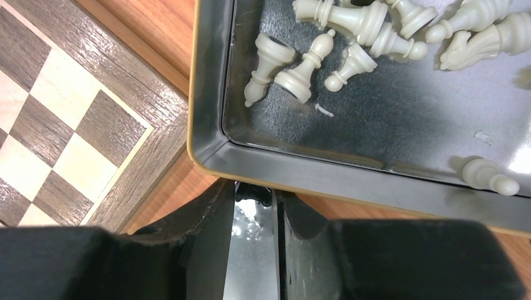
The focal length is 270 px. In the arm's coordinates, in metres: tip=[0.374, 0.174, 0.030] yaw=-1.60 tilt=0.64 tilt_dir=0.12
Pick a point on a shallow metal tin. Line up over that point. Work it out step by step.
Shallow metal tin: at (422, 118)
Going straight down, the gripper lands at: (255, 173)
Error right in the image ≈ 0.090 m
Error up in the image ≈ 0.034 m
Image right, in the arm's axes = (cos(yaw), sin(yaw)) = (cos(-1.60), sin(-1.60)) = (-0.029, -1.000)
Image up, in the arm's axes = (-sin(yaw), cos(yaw)) = (1.000, -0.029)
Move = error right × image right + error up × image up = 0.090 × (-0.029, -1.000) + 0.034 × (1.000, -0.029) = (0.031, -0.091) m
New position = tip + move = (0.374, 0.174) + (0.031, -0.091) = (0.405, 0.083) m
Distance to move = √(0.031² + (-0.091)²) = 0.096 m
Lined up to begin with (within 0.02 m)? 0.096 ≥ 0.02, so no
